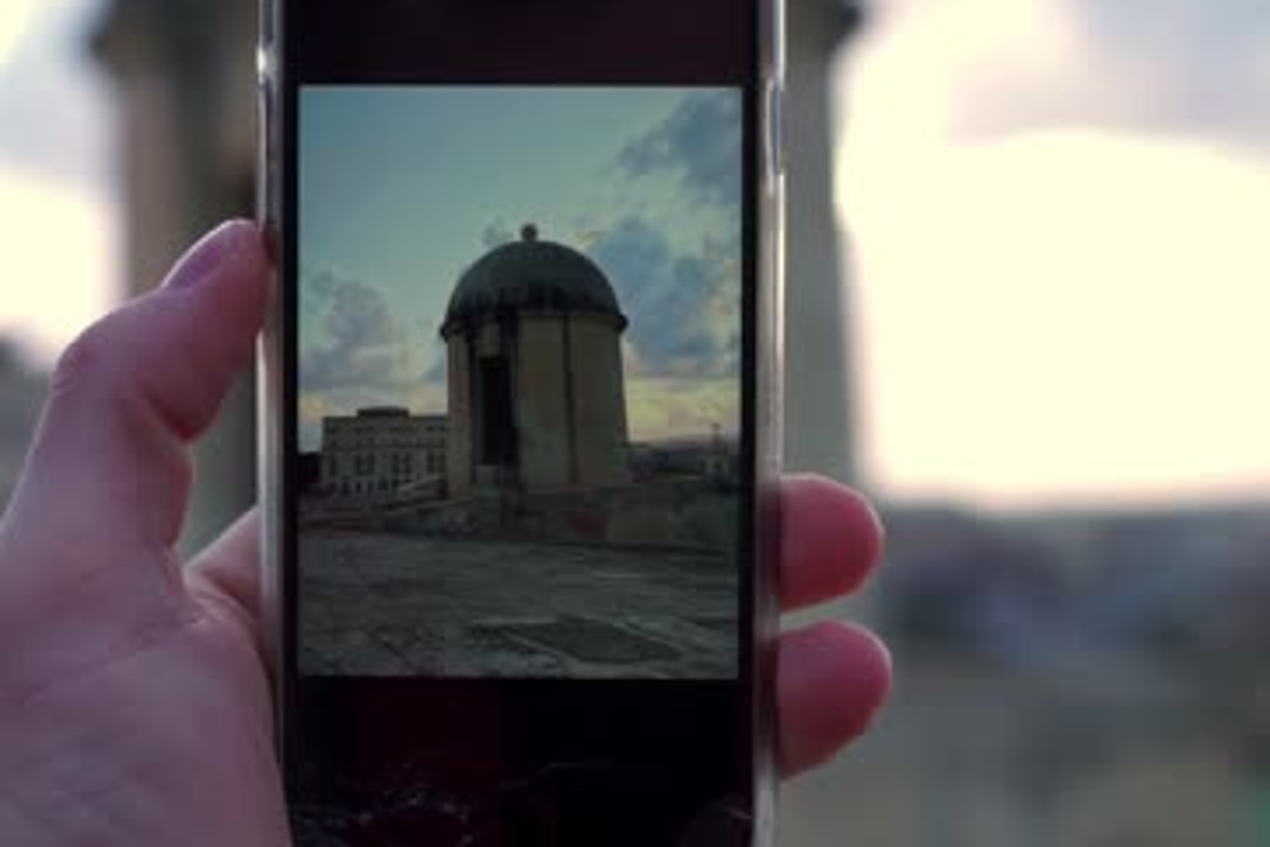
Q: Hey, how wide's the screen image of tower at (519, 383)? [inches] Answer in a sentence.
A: The estimated width of the screen image of tower at (519, 383) is 2.3 in.
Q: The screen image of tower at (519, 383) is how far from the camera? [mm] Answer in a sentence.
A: From the viewpoint of this photo, the screen image of tower at (519, 383) is 427 mm away.
